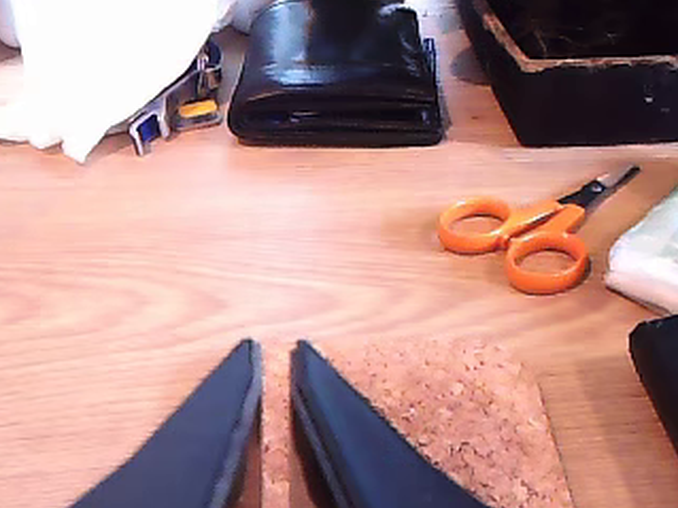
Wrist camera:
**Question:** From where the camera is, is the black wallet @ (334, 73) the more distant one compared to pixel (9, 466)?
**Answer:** Yes

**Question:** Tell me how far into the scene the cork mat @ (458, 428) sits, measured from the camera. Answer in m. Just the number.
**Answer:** 0.289

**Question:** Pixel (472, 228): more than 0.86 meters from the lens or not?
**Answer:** No

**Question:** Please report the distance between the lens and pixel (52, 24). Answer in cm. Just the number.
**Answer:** 43.8

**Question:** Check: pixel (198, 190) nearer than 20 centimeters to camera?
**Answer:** No

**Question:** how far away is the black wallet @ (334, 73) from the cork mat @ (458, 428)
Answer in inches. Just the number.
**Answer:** 7.6

